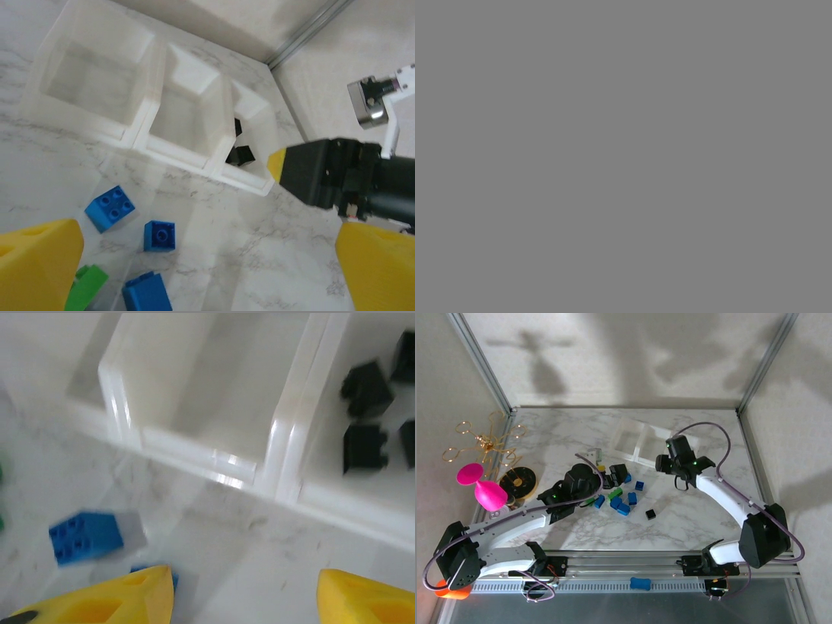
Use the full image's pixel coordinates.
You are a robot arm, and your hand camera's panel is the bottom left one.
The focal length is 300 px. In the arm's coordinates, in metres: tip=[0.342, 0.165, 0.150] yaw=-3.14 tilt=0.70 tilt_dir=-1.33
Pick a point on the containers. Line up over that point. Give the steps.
Containers: pixel (228, 465)
Spot straight below the gripper: (282, 558)
Offset right in the picture ≈ -0.031 m
Offset up in the picture ≈ 0.063 m
Picture right, in the arm's axes = (cos(yaw), sin(yaw)) = (cos(-3.14), sin(-3.14)) = (-1.000, -0.002)
Picture up, in the arm's axes = (-sin(yaw), cos(yaw)) = (0.002, -1.000)
Move = offset right · picture right + offset up · picture up = -0.031 · (-1.000, -0.002) + 0.063 · (0.002, -1.000) = (0.031, -0.063) m
Goal = tip + move = (0.342, 0.165) + (0.031, -0.063) = (0.373, 0.102) m
Distance to move = √(0.031² + (-0.063)²) = 0.070 m
Lined up before moving (within 0.02 m)? 0.070 ≥ 0.02, so no
